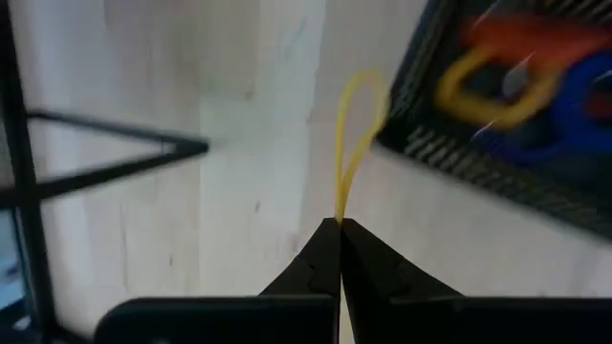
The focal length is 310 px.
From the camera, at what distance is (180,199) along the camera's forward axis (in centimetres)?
27.8

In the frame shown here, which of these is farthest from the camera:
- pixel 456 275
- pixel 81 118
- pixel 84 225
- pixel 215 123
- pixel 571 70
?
pixel 84 225

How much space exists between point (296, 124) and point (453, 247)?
0.463ft

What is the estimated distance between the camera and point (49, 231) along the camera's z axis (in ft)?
1.159

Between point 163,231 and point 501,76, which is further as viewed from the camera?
point 163,231

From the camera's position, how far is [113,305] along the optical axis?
1.171ft

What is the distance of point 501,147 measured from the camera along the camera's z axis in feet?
0.609

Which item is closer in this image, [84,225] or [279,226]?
[279,226]

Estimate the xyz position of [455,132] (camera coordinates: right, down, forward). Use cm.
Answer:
(9.1, -2.7, 19.1)

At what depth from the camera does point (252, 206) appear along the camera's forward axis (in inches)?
10.13

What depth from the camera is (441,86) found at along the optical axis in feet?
0.610

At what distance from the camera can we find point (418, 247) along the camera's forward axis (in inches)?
8.84

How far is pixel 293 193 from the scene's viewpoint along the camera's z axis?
242mm

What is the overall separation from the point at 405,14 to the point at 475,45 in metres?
0.044

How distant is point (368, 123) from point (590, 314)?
0.180m

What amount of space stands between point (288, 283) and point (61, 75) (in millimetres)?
327

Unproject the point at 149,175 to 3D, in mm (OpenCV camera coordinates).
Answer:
(-145, 0, 281)

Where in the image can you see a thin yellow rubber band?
[359,125]
